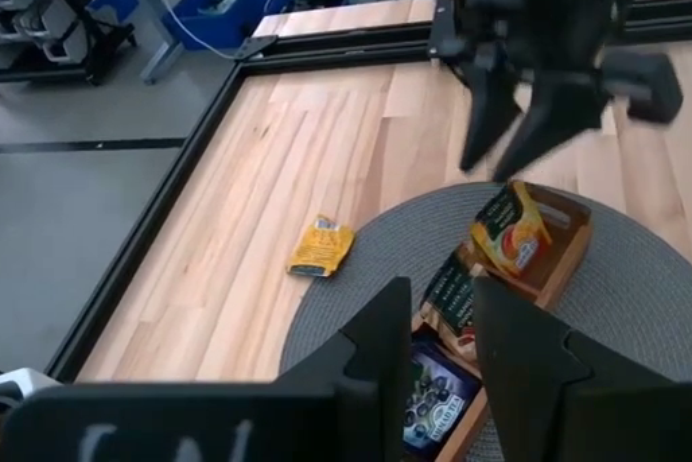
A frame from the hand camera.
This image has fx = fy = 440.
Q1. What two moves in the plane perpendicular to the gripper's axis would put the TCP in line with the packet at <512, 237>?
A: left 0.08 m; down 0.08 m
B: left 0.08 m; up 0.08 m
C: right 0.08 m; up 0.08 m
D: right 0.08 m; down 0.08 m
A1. D: right 0.08 m; down 0.08 m

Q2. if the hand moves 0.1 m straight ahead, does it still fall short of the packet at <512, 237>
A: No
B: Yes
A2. B: Yes

